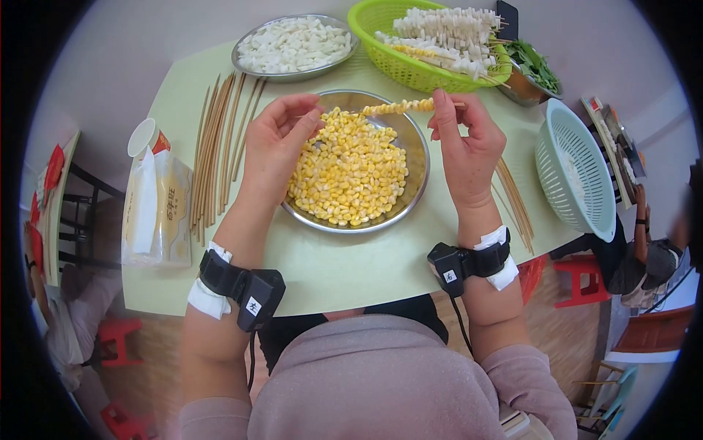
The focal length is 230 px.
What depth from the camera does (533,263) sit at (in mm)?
1016

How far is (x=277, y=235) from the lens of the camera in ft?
0.889

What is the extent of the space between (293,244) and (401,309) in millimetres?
344

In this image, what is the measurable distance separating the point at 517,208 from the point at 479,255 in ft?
0.619

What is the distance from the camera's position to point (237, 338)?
0.613 feet

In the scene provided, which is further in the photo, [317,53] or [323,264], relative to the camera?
[317,53]

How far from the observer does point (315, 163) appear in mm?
288

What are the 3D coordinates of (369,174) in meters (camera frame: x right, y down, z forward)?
(0.008, -0.054, 0.294)

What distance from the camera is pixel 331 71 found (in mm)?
354

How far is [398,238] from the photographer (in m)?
0.294

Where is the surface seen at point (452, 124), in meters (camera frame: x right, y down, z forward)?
(0.080, -0.082, 0.179)

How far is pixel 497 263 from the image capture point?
0.223 meters

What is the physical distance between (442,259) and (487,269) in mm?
58

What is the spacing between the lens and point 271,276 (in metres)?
0.187

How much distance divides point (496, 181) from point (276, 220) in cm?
35.8

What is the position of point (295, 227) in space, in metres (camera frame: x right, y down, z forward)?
(-0.086, 0.015, 0.276)

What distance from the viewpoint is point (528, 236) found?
32.5 centimetres

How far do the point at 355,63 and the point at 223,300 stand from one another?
17.39 inches

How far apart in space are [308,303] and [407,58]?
1.162ft

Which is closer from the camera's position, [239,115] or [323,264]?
[323,264]
